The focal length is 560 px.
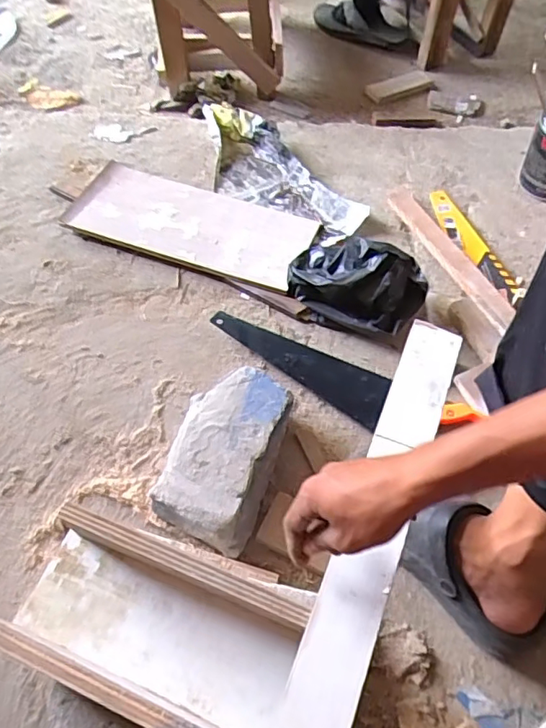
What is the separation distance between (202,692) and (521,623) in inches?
12.52

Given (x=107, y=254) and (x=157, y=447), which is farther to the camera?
(x=107, y=254)

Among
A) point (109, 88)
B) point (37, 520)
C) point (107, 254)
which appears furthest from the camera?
point (109, 88)

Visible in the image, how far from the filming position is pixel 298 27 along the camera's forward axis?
4.403 feet

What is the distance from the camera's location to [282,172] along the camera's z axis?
1.005 meters

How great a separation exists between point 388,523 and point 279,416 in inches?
11.83

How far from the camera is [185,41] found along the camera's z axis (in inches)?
44.99

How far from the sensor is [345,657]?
18.22 inches

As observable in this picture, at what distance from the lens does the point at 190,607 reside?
1.789ft

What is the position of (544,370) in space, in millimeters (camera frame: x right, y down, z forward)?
(242, 5, 496)

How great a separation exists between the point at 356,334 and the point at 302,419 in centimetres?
15.8

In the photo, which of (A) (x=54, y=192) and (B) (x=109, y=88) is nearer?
(A) (x=54, y=192)

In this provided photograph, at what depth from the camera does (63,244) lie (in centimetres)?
91.0

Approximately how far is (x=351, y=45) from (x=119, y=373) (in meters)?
1.003

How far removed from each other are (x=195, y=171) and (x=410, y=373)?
1.994 feet

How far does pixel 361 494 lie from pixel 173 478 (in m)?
0.296

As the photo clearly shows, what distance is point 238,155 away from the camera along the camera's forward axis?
1.024 m

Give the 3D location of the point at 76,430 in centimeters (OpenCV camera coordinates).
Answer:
(-26.1, 8.9, 73.9)

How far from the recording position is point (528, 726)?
576 mm

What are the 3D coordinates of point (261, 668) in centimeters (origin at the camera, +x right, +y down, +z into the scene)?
(-1.0, 28.3, 51.7)

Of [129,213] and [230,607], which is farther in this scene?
[129,213]

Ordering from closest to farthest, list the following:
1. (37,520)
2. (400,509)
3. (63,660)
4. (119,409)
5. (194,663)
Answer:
(400,509) < (63,660) < (194,663) < (37,520) < (119,409)

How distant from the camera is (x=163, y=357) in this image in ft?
2.639
